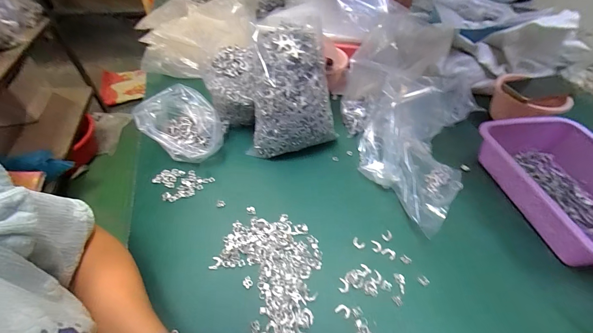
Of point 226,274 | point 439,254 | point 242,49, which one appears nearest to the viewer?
point 226,274

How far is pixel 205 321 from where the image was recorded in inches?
13.81

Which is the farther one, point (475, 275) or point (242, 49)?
point (242, 49)

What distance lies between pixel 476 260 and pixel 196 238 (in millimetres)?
446

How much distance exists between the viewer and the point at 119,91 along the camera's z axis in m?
1.826

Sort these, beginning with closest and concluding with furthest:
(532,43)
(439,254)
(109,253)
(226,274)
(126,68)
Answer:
(109,253), (226,274), (439,254), (532,43), (126,68)

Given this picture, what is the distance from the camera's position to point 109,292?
293 mm

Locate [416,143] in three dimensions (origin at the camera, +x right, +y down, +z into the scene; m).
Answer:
(0.264, -0.050, 0.594)

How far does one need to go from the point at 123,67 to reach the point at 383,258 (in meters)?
2.323

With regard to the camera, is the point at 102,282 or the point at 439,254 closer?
the point at 102,282

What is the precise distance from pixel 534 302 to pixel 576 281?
0.297 ft

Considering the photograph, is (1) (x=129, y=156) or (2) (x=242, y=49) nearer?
(2) (x=242, y=49)

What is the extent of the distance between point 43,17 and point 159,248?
1417 mm

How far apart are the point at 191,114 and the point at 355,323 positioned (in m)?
0.471

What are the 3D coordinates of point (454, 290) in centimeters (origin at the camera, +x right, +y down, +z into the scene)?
(23.2, 18.2, 39.5)

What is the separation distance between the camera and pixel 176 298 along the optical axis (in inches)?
14.47

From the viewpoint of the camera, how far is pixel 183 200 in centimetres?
47.5

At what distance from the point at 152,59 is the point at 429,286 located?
817 millimetres

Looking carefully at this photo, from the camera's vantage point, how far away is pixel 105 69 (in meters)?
2.027

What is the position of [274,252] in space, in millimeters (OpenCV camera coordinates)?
(-34, 133, 415)

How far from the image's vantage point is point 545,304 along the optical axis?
1.290 feet

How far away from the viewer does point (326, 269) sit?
15.97 inches

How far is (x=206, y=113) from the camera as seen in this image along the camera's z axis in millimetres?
543
